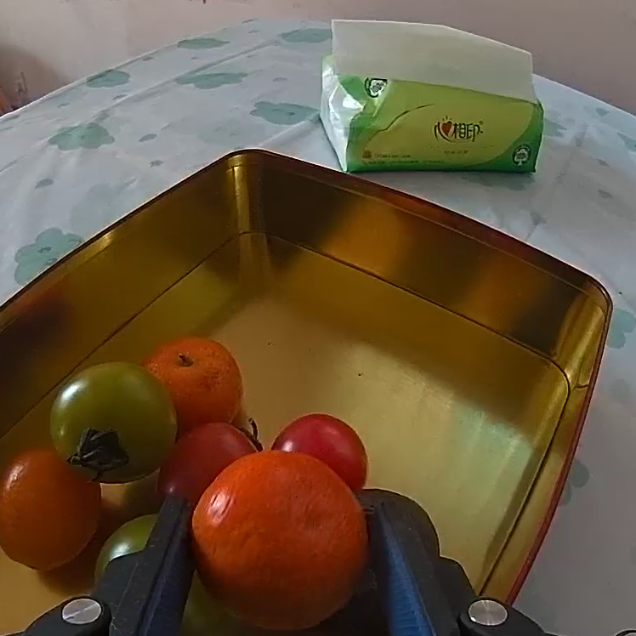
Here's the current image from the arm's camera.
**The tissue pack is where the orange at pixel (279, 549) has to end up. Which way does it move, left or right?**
Right.

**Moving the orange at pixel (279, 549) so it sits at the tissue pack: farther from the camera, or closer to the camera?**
Farther.

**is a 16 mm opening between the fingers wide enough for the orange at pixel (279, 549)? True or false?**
False.

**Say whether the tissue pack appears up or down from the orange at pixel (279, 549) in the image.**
Up.

